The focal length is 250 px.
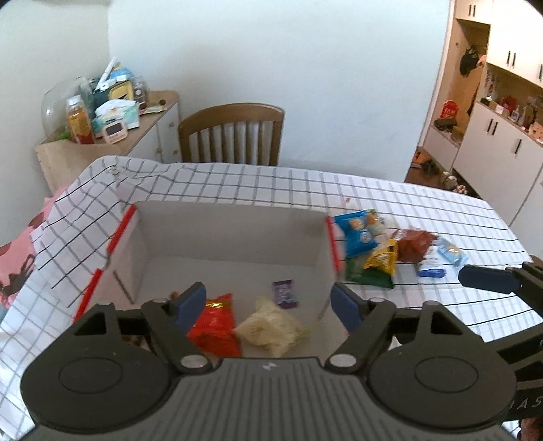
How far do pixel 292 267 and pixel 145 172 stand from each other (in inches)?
16.71

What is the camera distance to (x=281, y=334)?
275mm

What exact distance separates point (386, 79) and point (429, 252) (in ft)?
3.195

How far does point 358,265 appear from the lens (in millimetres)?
393

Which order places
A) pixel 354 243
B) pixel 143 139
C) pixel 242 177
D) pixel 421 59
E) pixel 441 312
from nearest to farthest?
pixel 441 312 → pixel 354 243 → pixel 242 177 → pixel 143 139 → pixel 421 59

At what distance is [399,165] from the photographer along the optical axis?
51.64 inches

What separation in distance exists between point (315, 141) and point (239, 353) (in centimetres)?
114.5

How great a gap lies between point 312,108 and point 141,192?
2.987 ft

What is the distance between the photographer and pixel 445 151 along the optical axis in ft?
7.429

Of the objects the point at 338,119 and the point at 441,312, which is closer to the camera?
the point at 441,312

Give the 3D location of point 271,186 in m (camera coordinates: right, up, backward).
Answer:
(0.006, 0.088, -0.560)

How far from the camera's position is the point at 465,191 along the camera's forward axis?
197.1 centimetres

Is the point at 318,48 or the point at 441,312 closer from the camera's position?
the point at 441,312

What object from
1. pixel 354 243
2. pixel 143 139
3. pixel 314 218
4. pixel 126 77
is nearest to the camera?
pixel 314 218

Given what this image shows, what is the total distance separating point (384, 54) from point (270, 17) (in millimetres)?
541

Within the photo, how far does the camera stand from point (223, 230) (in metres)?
0.358

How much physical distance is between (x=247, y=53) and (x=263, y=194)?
2.571 feet

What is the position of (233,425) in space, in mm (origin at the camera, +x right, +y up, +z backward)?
(-7, -39, -38)

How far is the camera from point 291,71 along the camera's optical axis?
976mm

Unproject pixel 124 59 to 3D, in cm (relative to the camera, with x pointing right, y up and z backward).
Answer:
(-67.7, 78.3, -85.3)

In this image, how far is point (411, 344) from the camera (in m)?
0.060

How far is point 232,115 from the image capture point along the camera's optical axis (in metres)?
0.926

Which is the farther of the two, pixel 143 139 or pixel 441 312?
pixel 143 139
